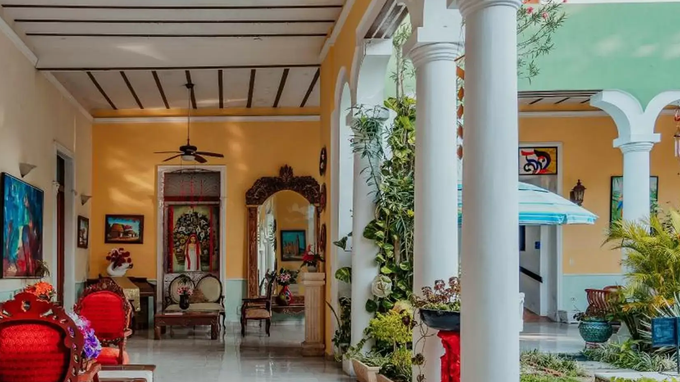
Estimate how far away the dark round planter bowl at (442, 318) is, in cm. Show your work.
Edge pixels: (420, 317), (460, 320)
Actual span ~ 27.0 cm
Span in the image = sqrt((460 - 420)**2 + (320 - 317)**2) = 40 px
Focal length ~ 670 px
Distance from the camera = focal length * actual span / span in the image = 670 * 27.0 / 40 = 452.2 cm
